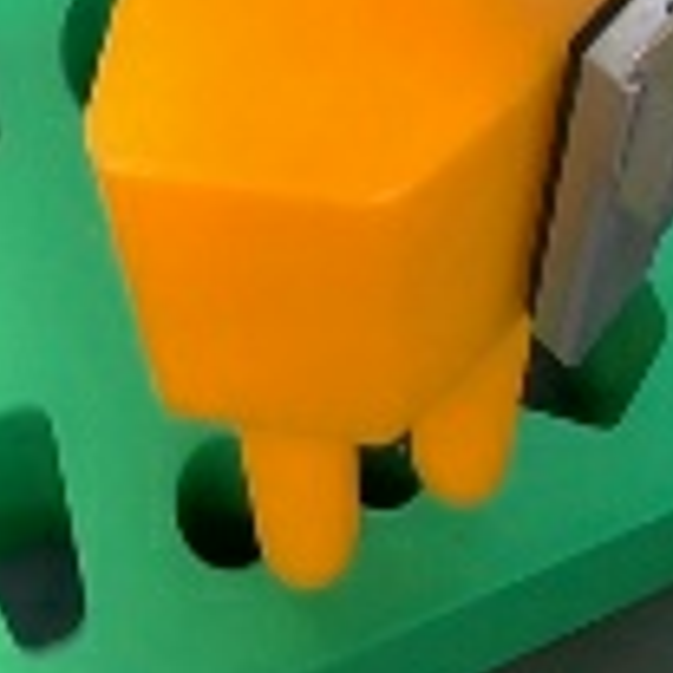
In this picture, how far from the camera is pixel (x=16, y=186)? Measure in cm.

Maybe 22.4 cm.

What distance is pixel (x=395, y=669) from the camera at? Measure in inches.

The depth is 8.3 in.

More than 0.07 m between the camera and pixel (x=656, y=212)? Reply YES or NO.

YES

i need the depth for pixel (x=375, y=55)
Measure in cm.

About 11.0 cm from the camera.

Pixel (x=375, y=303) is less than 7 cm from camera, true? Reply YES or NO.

NO

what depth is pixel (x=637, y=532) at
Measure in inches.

Depth: 8.4 in.

